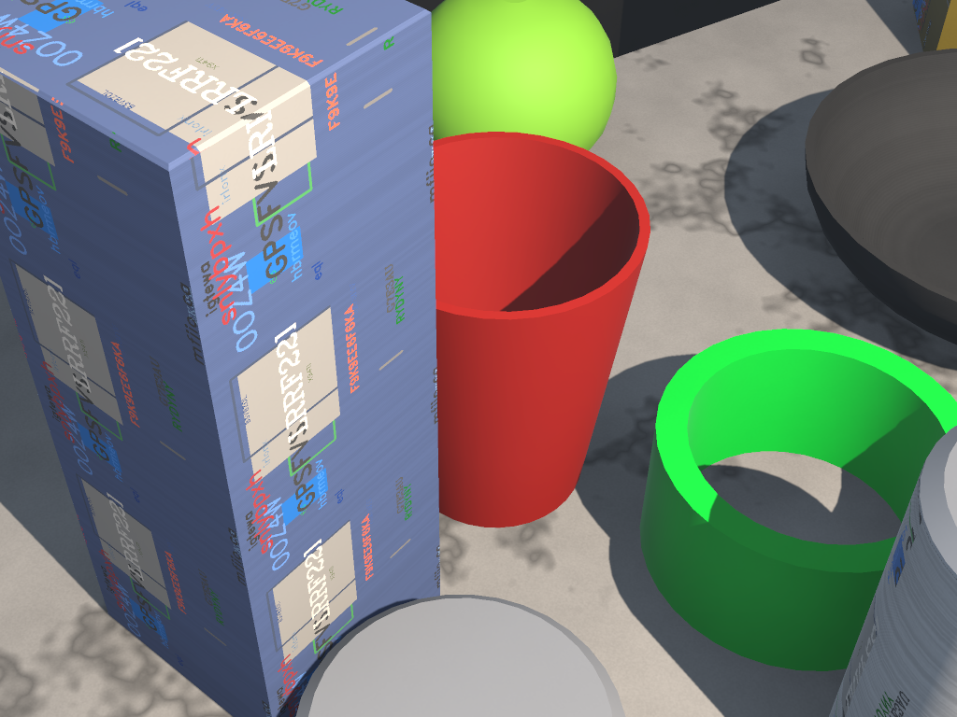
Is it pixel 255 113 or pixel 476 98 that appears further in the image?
pixel 476 98

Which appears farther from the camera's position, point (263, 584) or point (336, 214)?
point (263, 584)

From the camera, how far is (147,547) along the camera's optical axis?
1.118 ft

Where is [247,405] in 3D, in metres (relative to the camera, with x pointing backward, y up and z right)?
(-0.276, -0.010, -0.048)

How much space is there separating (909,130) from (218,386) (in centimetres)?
37.2

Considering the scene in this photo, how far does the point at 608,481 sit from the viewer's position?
0.437m

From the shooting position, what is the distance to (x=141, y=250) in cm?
24.9

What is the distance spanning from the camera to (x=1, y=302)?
1.626 ft

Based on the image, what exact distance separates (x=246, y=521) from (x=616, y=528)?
0.159 m

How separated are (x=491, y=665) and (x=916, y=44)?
419 millimetres

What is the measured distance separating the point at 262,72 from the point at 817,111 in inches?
12.24

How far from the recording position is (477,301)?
43.5cm

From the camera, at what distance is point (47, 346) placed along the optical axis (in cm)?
30.8

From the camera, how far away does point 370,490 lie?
337mm

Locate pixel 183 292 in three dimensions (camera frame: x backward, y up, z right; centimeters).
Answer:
(-24.8, 1.2, -5.5)

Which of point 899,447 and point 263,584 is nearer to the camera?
point 263,584

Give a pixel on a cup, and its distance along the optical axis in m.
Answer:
(526, 363), 0.358 m

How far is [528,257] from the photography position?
0.423 meters
